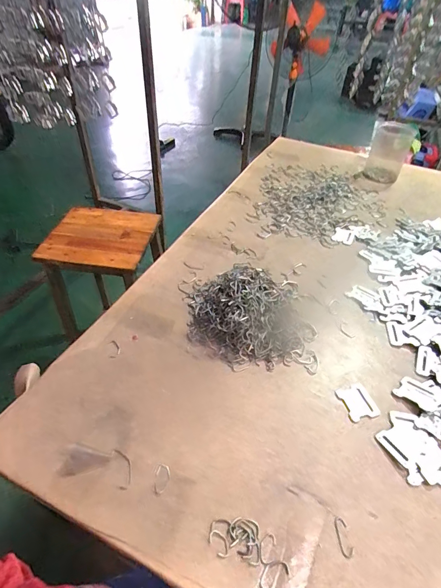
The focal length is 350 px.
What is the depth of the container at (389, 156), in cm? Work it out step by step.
Edges: (398, 122), (376, 182)
Real size ~ 18.2 cm
Apparent size = sqrt((398 - 376)**2 + (182 - 122)**2) = 64 px
Depth = focal length * real size / apparent size = 350 * 18.2 / 64 = 99.5 cm
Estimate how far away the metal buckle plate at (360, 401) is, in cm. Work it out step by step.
Edges: (352, 384), (373, 418)
Real size ~ 5.6 cm
Apparent size = sqrt((373 - 352)**2 + (418 - 384)**2) = 40 px
Depth = focal length * real size / apparent size = 350 * 5.6 / 40 = 49.0 cm
